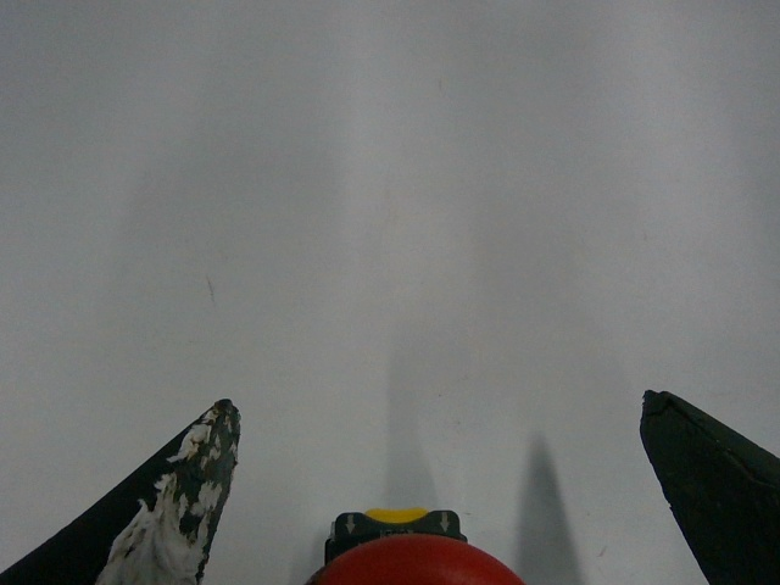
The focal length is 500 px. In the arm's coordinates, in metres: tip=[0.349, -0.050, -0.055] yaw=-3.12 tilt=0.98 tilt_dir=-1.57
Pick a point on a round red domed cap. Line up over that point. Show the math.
Round red domed cap: at (402, 560)
Spot straight below the gripper: (431, 446)
Gap right in the image ≈ -0.009 m
Gap up in the image ≈ -0.026 m
Image right, in the arm's axes = (cos(yaw), sin(yaw)) = (cos(-3.12), sin(-3.12)) = (-1.000, -0.022)
Image up, in the arm's axes = (-sin(yaw), cos(yaw)) = (0.022, -1.000)
Move = gap right × image right + gap up × image up = -0.009 × (-1.000, -0.022) + (-0.026) × (0.022, -1.000) = (0.008, 0.026) m
New position = tip + move = (0.349, -0.050) + (0.008, 0.026) = (0.357, -0.024) m
Length of the move = √(0.008² + 0.026²) = 0.027 m
Lined up to begin with (within 0.02 m)? 0.027 ≥ 0.02, so no
